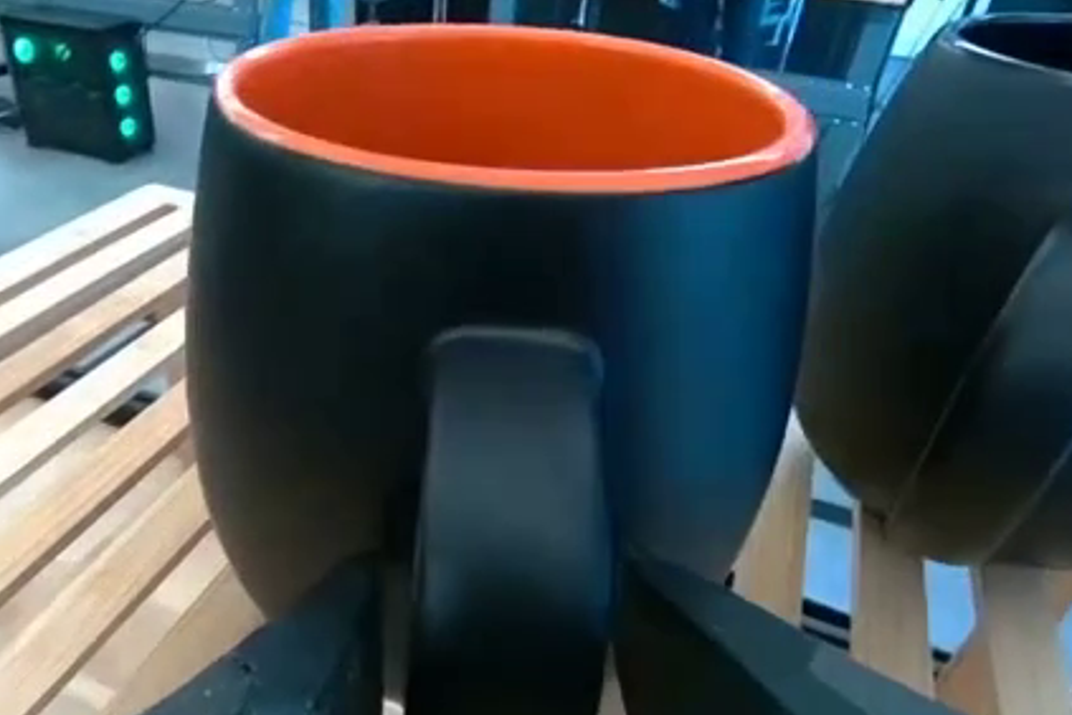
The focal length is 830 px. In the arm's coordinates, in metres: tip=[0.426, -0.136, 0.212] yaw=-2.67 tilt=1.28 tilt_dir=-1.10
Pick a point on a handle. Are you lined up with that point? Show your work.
Handle: at (513, 536)
Where the gripper would land, going straight down: (500, 590)
Error right in the image ~ -0.001 m
Error up in the image ~ -0.015 m (measured parallel to the ground, though from here the point appears above the landing spot)
Image right, in the arm's axes = (cos(yaw), sin(yaw)) = (cos(-2.67), sin(-2.67)) = (-0.891, -0.454)
Image up, in the arm's axes = (-sin(yaw), cos(yaw)) = (0.454, -0.891)
Move = error right * image right + error up * image up = -0.001 * (-0.891, -0.454) + (-0.015) * (0.454, -0.891) = (-0.006, 0.014) m
Goal = tip + move = (0.426, -0.136) + (-0.006, 0.014) = (0.420, -0.122) m
Distance to move = sqrt((-0.006)**2 + 0.014**2) = 0.015 m
Lined up (within 0.02 m)? 0.015 < 0.02, so yes
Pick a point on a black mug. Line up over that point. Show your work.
Black mug: at (508, 199)
Where the gripper would land, going straight down: (500, 590)
Error right in the image ~ 0.000 m
Error up in the image ~ 0.016 m
Image right, in the arm's axes = (cos(yaw), sin(yaw)) = (cos(-2.67), sin(-2.67)) = (-0.891, -0.454)
Image up, in the arm's axes = (-sin(yaw), cos(yaw)) = (0.454, -0.891)
Move = error right * image right + error up * image up = 0.000 * (-0.891, -0.454) + 0.016 * (0.454, -0.891) = (0.007, -0.014) m
Goal = tip + move = (0.426, -0.136) + (0.007, -0.014) = (0.433, -0.150) m
Distance to move = sqrt(0.007**2 + (-0.014)**2) = 0.016 m
Lined up already (within 0.02 m)? 0.016 < 0.02, so yes
